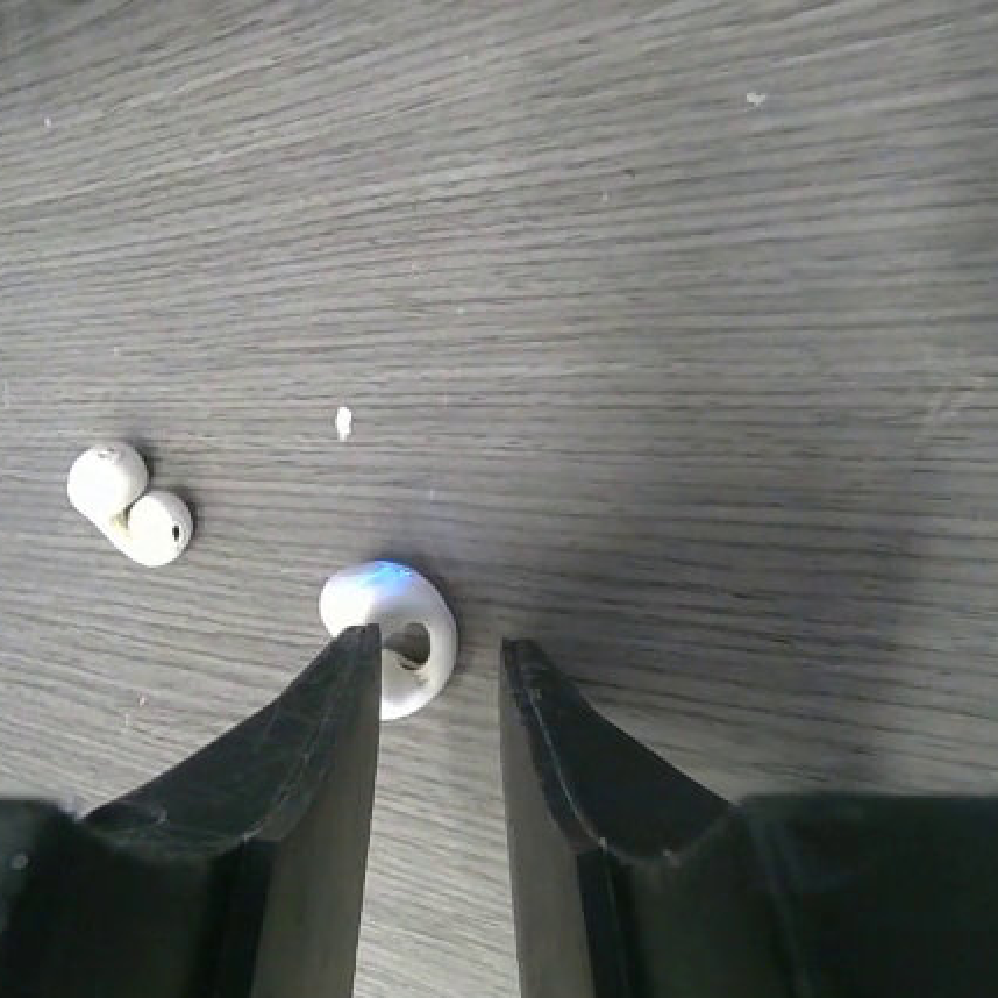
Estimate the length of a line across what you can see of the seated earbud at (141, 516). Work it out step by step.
True size ≈ 2.8 cm
Edge pixels: (81, 455), (178, 553)
Size in pixels = sqrt((178 - 81)^2 + (553 - 455)^2) = 138 px
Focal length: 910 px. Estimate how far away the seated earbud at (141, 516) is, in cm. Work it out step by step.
Distance from the camera = focal length * true size / size in pixels = 910 * 2.8 / 138 = 18.5 cm
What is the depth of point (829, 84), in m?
0.109
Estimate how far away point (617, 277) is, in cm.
12.9
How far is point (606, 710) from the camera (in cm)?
14.4
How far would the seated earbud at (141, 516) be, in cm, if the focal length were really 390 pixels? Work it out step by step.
Distance from the camera = focal length * true size / size in pixels = 390 * 2.8 / 138 = 7.9 cm
